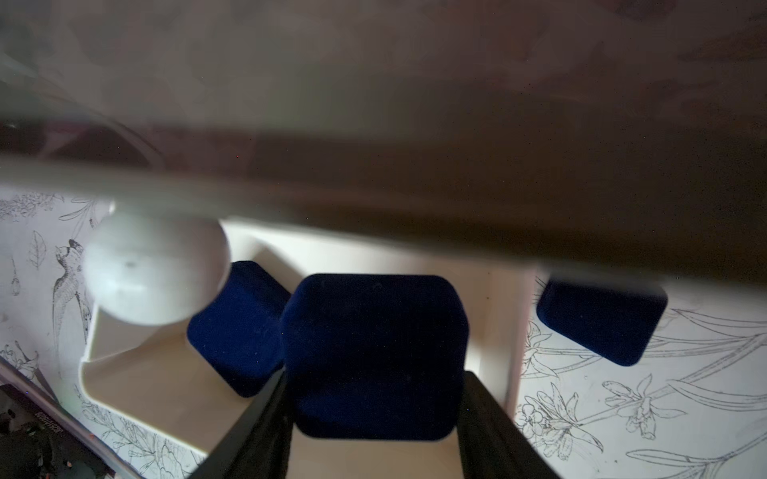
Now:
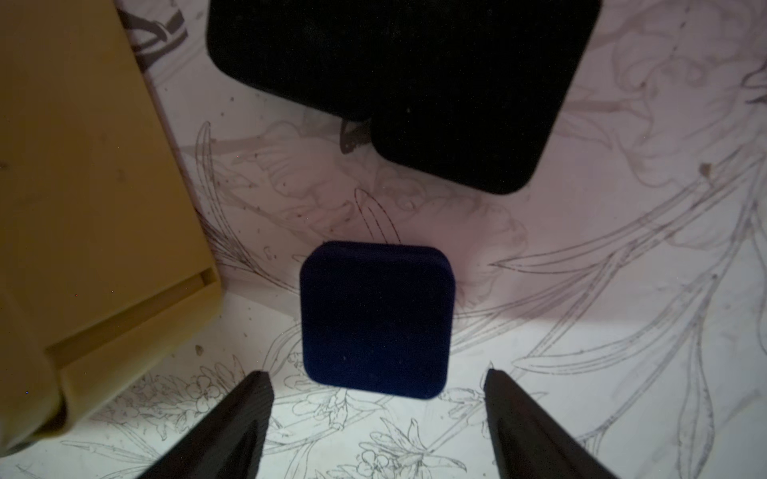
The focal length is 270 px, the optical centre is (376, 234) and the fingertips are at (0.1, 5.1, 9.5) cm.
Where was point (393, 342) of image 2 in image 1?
[616, 320]
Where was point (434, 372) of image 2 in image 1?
[635, 349]
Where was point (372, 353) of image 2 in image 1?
[600, 322]
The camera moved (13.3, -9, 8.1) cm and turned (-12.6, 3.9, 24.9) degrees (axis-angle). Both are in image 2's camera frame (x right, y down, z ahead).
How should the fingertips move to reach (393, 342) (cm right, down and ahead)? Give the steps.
Match in image 1: (616, 320)
Lens distortion: small
Corrected for the turn = (616, 320) rotated by (12.6, -3.9, -24.9) degrees = (585, 160)
Parallax in x = 585 − 393 = 192 px
Pixels from centre = 585 − 376 = 209 px
Depth = (focal length × move right − pixels from centre × move ahead) ÷ parallax = (270 × 13.3 − 209 × 8.1) ÷ 192 = (3591 − 1692.9) ÷ 192 = 1898.1 ÷ 192 = 9.9 cm
Right of the camera ≈ 0.6 cm
Down from the camera ≈ 3.7 cm
From the fingertips = (right, down, depth) − fingertips = (0.6, 3.7, 9.9) − (0.1, 5.1, 9.5) = (0.5, -1.4, 0.4) cm
Is that point where the fingertips would close? maybe
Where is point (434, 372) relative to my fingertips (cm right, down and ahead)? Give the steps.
Match in image 1: (635, 349)
Lens distortion: small
Corrected for the turn = (635, 349) rotated by (12.6, -3.9, -24.9) degrees = (607, 178)
Parallax in y = 178 − 372 = -194 px
Pixels from centre = 178 − 234 = -56 px
Depth = (focal length × move down − pixels from centre × move ahead) ÷ parallax = (270 × (-9) − (-56) × 8.1) ÷ (-194) = (-2430 − (-453.6)) ÷ (-194) = -1976.4 ÷ (-194) = 10.2 cm
Right of the camera ≈ 2.2 cm
Down from the camera ≈ 4.9 cm
From the fingertips = (right, down, depth) − fingertips = (2.2, 4.9, 10.2) − (0.1, 5.1, 9.5) = (2.1, -0.2, 0.7) cm
Is that point where the fingertips would close? maybe
